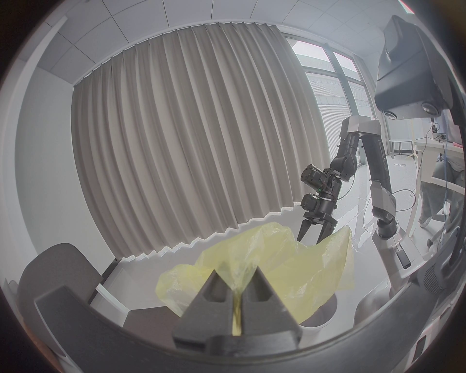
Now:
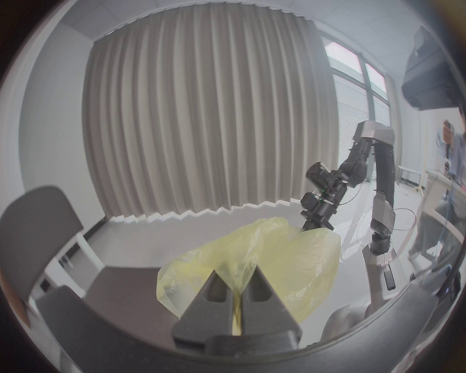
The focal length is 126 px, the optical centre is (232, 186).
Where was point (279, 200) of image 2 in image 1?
[283, 208]
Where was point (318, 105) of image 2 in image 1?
[297, 107]
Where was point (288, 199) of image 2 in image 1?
[291, 204]
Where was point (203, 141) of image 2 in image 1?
[197, 168]
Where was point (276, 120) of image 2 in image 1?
[261, 132]
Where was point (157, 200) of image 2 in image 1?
[164, 234]
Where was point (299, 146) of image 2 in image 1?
[289, 151]
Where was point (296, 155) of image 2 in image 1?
[288, 160]
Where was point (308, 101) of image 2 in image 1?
[287, 106]
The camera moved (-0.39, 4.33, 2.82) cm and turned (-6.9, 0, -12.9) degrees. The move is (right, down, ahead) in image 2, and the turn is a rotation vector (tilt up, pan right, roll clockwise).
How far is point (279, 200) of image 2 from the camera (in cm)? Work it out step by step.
In image 1: (283, 208)
Lens distortion: small
With the camera's turn undone = (283, 208) rotated by (6.9, 0, 12.9) degrees = (278, 203)
Shift in y = 203 - 200 = 3 px, too small to triangulate
Estimated depth ≈ 160.3 cm
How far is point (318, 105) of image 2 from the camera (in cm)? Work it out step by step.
In image 1: (297, 107)
Lens distortion: too large to triangulate
Estimated depth ≈ 111.6 cm
